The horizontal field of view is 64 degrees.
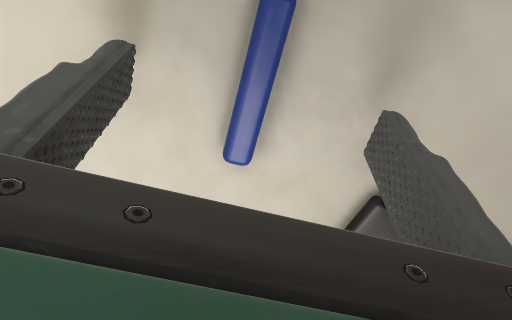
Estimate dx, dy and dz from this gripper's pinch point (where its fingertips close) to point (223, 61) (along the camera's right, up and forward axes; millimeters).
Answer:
(-16, 22, 16)

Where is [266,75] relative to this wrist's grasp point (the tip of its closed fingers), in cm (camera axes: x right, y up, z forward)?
(0.4, 1.3, 0.4)

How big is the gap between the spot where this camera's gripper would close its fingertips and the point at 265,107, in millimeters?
15

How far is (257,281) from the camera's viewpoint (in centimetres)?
6.3

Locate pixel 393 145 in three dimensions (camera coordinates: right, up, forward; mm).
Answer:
(56, 6, 165)

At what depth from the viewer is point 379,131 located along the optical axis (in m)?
0.183

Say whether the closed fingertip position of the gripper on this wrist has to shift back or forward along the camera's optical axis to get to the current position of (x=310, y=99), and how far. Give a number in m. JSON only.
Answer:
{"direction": "forward", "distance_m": 0.025}

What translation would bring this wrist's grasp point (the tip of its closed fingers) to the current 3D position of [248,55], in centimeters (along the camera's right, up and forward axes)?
(-0.4, 2.1, 0.1)

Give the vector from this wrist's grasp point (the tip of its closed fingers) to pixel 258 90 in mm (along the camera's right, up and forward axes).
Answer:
(1, 7, 7)

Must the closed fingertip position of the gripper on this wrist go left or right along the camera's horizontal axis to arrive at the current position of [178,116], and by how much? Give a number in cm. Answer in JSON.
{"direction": "left", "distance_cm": 4.1}

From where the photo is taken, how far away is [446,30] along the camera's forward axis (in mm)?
191

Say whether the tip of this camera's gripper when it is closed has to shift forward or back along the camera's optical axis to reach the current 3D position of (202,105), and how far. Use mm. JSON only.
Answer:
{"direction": "forward", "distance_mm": 28}

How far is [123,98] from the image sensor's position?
0.560 feet

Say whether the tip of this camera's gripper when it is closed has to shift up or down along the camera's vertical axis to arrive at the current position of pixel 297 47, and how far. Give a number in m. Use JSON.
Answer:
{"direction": "up", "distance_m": 0.028}

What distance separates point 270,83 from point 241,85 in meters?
0.014

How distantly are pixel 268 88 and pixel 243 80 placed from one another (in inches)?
0.48

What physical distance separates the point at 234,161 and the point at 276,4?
0.080m

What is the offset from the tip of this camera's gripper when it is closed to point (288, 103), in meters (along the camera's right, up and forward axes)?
(0.016, 0.003, 0.027)

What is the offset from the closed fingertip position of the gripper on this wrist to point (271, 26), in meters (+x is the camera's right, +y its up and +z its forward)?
(0.006, 0.031, -0.008)

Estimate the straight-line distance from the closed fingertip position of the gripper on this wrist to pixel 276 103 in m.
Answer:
0.029
